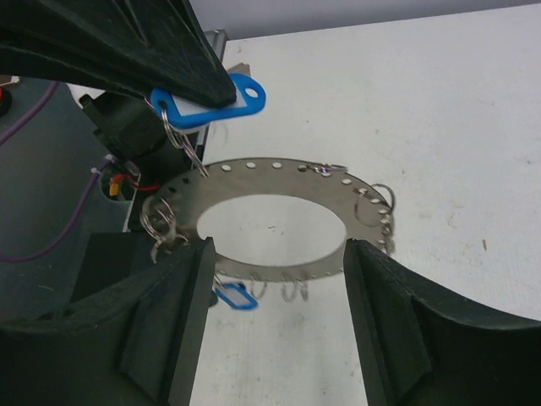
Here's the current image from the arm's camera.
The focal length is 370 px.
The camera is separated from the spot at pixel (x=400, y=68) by 53cm.
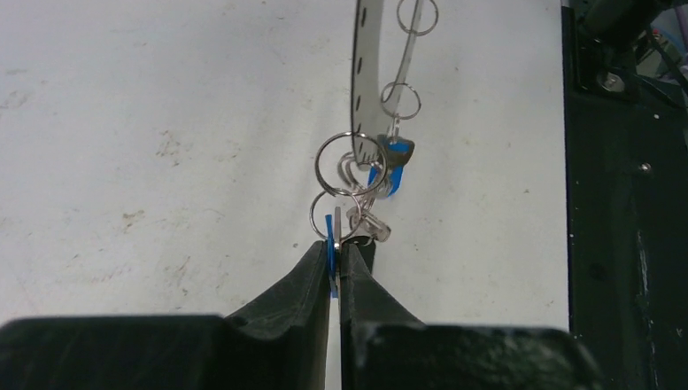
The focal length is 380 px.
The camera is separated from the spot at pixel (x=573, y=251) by 32cm.
